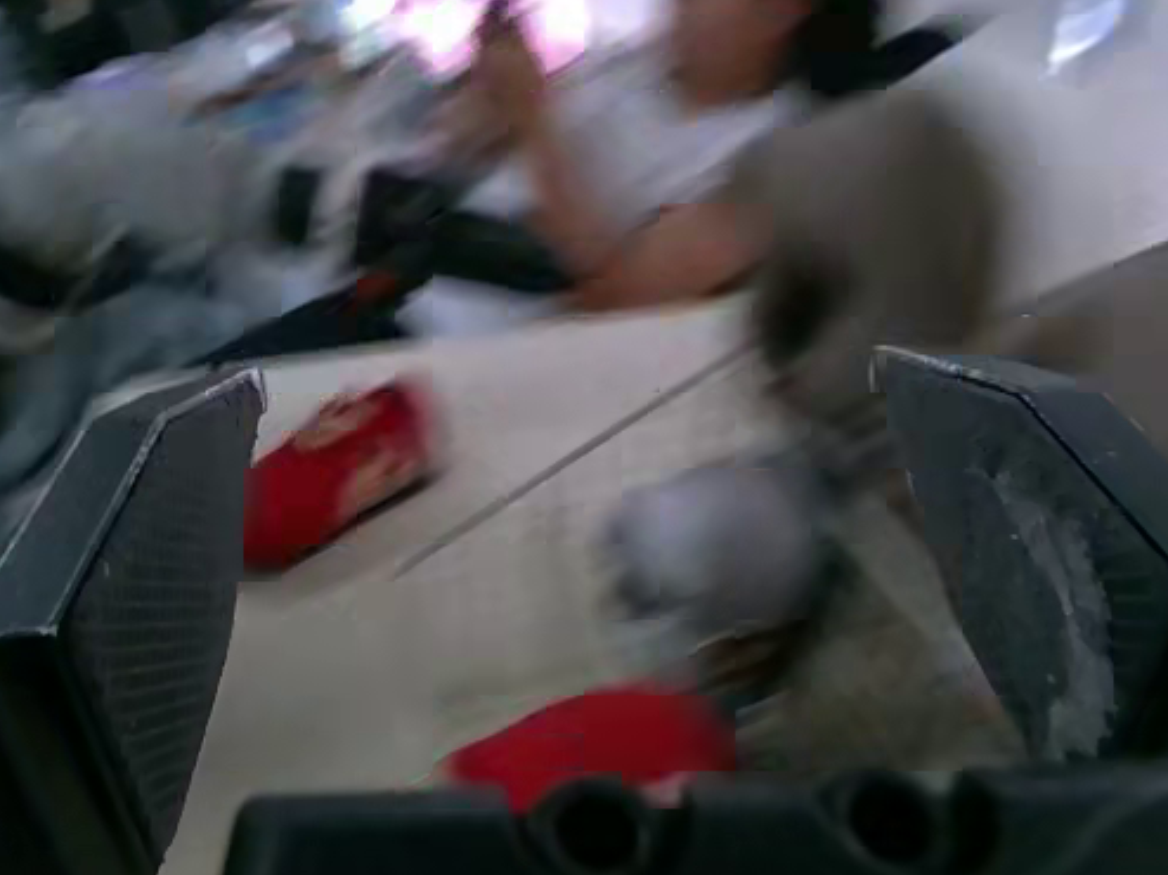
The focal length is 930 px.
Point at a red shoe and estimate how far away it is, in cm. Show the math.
Pixel: (362, 450)
Endpoints: (304, 425), (360, 518)
Apparent size = sqrt((360 - 304)**2 + (518 - 425)**2) = 109 px
Physical size ~ 6.3 cm
Depth = focal length * physical size / apparent size = 930 * 6.3 / 109 = 53.8 cm
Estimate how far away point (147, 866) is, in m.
0.069
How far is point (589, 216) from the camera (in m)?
0.867
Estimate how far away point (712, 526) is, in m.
0.265
